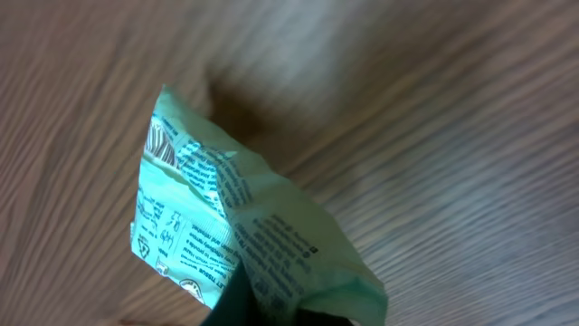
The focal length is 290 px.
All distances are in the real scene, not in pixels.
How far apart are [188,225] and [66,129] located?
146 mm

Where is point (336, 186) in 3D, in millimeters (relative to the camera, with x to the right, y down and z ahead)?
(29, 15, 172)

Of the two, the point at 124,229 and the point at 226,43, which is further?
the point at 124,229

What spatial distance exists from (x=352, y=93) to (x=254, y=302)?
113 mm

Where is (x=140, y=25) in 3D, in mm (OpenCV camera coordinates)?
(-79, -73, 157)

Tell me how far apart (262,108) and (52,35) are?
0.131m

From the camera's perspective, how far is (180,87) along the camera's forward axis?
16.6cm

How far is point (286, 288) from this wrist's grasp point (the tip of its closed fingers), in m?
0.032

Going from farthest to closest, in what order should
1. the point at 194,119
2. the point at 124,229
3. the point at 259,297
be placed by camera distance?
the point at 124,229, the point at 194,119, the point at 259,297

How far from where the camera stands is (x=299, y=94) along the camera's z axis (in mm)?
155

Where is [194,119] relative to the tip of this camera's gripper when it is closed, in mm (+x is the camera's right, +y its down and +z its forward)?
(-36, -51, 20)

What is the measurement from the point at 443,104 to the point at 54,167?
25.4cm

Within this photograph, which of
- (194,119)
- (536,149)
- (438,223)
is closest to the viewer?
(194,119)

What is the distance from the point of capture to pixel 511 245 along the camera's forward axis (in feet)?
0.540

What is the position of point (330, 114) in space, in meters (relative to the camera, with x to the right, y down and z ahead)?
(0.023, -0.025, 0.156)

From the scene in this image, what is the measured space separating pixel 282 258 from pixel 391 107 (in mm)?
110

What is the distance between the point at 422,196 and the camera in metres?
0.163

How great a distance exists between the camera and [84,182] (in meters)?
0.208

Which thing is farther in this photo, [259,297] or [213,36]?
[213,36]

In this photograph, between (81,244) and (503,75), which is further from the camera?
(81,244)

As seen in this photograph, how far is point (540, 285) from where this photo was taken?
0.170 m

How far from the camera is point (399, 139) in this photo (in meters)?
0.154

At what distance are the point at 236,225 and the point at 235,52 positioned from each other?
0.107 m

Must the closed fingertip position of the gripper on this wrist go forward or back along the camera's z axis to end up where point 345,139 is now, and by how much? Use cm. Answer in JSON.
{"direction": "forward", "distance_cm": 6.5}

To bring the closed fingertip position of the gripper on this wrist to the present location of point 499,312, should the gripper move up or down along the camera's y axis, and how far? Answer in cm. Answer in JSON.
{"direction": "down", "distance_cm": 6.0}

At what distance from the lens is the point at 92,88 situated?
177mm

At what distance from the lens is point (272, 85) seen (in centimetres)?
15.6
